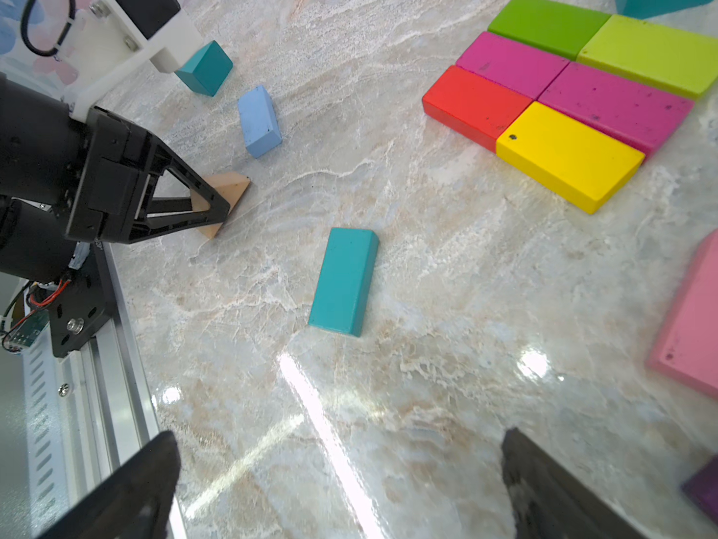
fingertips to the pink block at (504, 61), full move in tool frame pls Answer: Right by 9.7 cm, up by 10.0 cm and forward by 17.2 cm
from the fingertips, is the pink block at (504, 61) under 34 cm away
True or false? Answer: True
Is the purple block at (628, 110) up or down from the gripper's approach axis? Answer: Up
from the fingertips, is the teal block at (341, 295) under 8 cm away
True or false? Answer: False
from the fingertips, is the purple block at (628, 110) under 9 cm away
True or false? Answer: False
